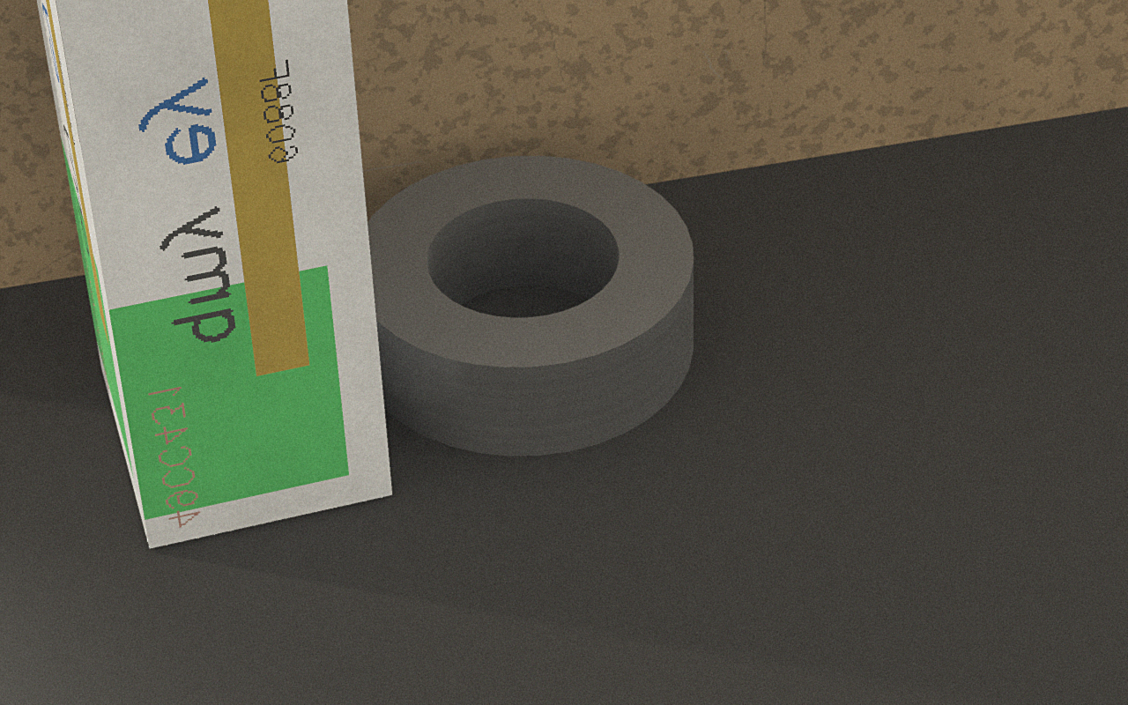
Compute the depth of point (x=40, y=83) in camera coordinates. I need it in inches. Tell me briefly. 18.3 inches or so.
Estimate the real-world distance between point (x=25, y=335) and point (x=562, y=313). I need it in inches. Tell me briefly. Roughly 3.8 inches in a straight line.
How far does the camera sit from point (x=278, y=94)? I need it in inches. Tell me briefly. Looks like 15.4 inches.
Based on this photo, what's the distance between point (x=708, y=270) and point (x=40, y=83)? I need it in inches. Tell me briefly. Just about 4.7 inches.
So how far away from us is point (x=285, y=486) in this picture? I need it in inches. Tell me briefly. The depth is 17.2 inches.
Give me the direct distance from point (x=278, y=94) to point (x=285, y=486). I need it in inches. Tell me briefly. 2.9 inches or so.
14 inches: is point (x=562, y=313) farther than that from the camera? (Y/N) Y
What's the front-to-back distance from point (x=60, y=70) to point (x=708, y=270), relative to the camera? I need it in inches. Tell me briefly. Looks like 3.6 inches.
